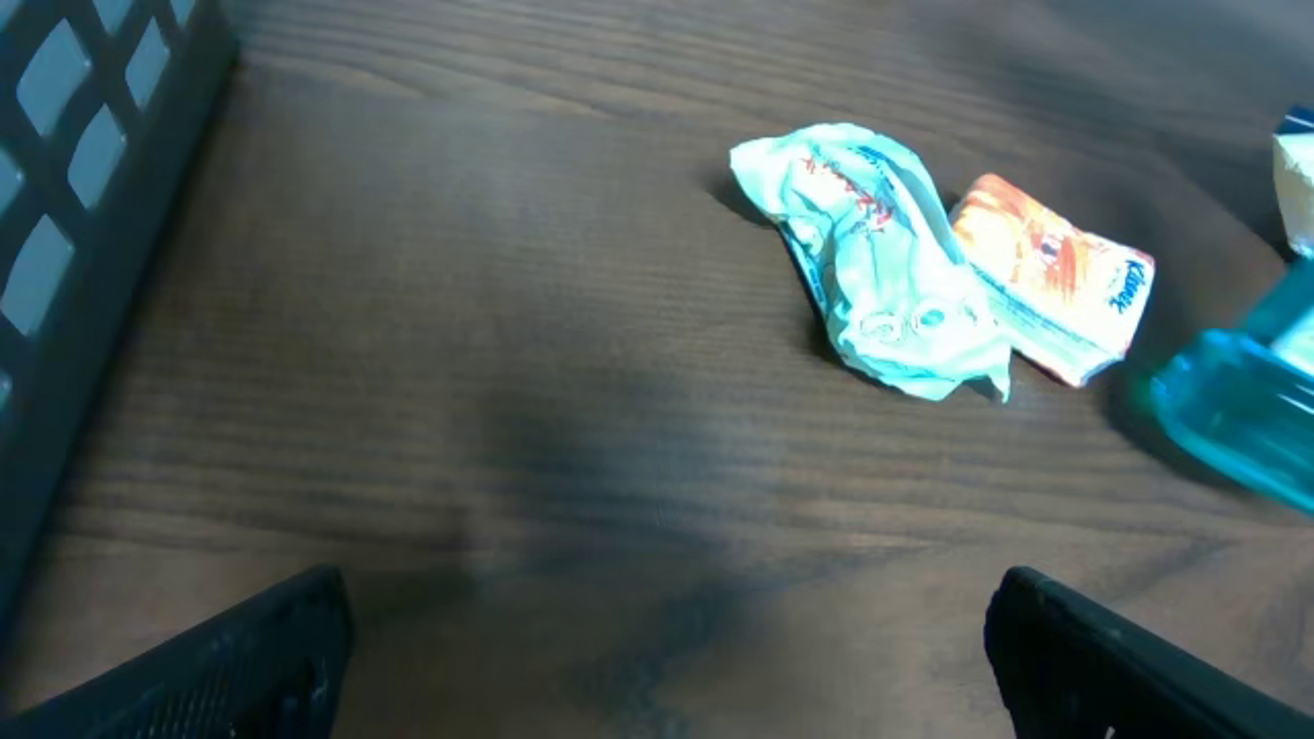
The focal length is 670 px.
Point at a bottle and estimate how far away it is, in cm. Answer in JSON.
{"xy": [1234, 386], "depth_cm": 20.7}
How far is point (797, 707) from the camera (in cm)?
17.4
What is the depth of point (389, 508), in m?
0.179
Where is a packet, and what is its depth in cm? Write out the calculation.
Location: (836, 183)
Edges: (806, 130), (954, 386)
Span in the image = sqrt((954 - 806)**2 + (386 - 130)**2) = 296 px
True span ~ 10.2 cm
Depth = focal length * true span / span in the image = 670 * 10.2 / 296 = 23.1 cm
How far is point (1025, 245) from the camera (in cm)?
23.6
